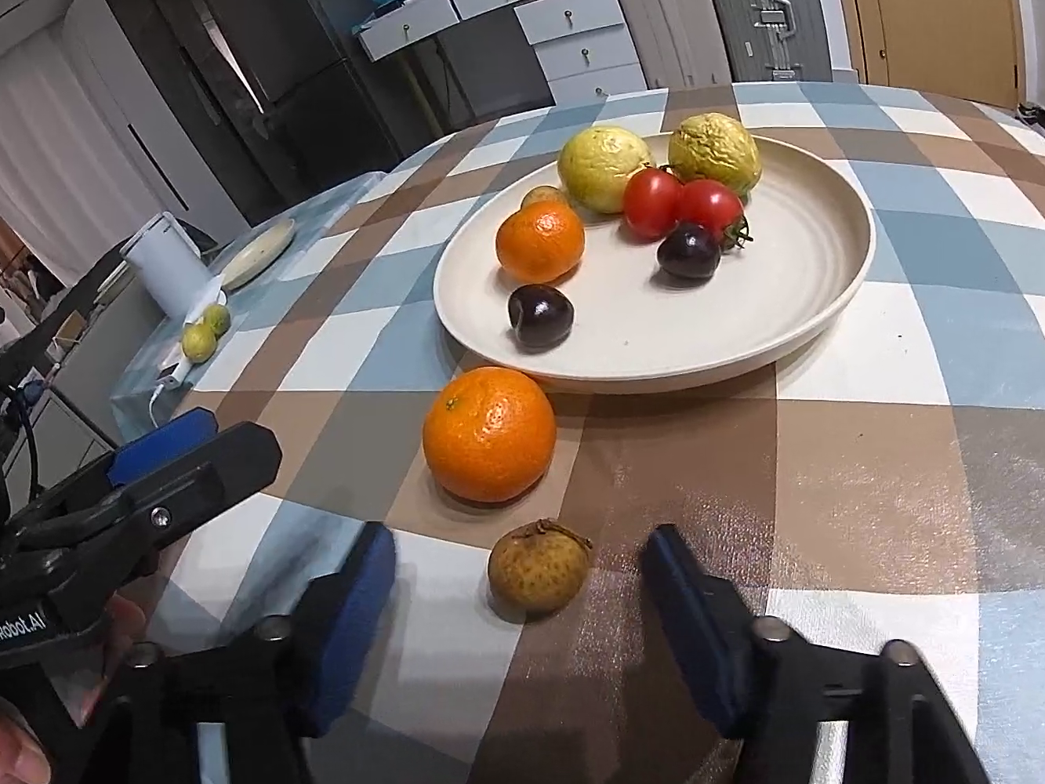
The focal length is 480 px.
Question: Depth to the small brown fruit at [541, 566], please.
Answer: 11.3 cm

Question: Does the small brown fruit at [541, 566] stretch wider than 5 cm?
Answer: no

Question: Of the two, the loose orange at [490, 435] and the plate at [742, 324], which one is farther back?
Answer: the plate

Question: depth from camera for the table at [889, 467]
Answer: 11.1 cm

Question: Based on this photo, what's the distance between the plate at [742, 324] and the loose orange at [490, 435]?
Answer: 10.3 cm

